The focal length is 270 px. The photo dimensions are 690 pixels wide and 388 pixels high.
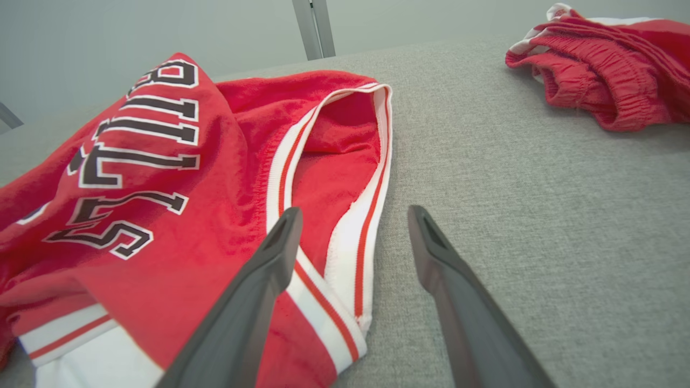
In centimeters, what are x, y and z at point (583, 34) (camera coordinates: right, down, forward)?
(17.9, -11.9, 18.7)

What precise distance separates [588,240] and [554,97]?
4.25 inches

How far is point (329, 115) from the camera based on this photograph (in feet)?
0.613

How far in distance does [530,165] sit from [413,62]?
17.7 centimetres

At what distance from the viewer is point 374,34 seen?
594 mm

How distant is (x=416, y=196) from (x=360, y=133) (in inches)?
2.31

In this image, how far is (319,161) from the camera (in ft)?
0.599

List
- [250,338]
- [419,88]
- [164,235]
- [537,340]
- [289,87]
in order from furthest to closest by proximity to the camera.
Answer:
[419,88] → [289,87] → [164,235] → [537,340] → [250,338]

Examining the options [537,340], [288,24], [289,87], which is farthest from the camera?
[288,24]

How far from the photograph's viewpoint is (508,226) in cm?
13.9

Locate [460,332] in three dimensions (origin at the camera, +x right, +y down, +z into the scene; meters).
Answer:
(0.029, 0.034, 0.065)

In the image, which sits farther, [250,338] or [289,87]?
[289,87]

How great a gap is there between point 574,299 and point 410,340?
0.249ft

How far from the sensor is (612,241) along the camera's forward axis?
126 mm

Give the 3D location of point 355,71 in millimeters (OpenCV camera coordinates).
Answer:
(13, -132, 287)

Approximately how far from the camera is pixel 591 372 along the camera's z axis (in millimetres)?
98

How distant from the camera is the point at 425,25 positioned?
0.576 metres

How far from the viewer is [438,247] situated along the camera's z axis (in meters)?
0.086

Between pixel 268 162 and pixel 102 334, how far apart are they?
0.411 feet

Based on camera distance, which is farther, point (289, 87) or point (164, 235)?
point (289, 87)

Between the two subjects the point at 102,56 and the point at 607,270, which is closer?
the point at 607,270

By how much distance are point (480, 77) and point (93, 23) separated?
2.653ft

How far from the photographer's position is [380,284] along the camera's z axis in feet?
0.432
